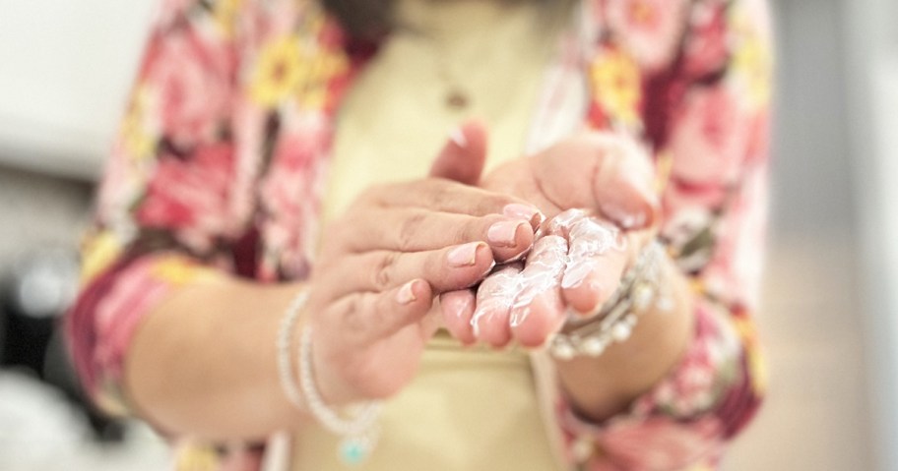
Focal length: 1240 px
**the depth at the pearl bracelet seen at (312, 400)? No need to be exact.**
About 49 cm

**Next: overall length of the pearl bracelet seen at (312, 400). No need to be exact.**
About 6 cm

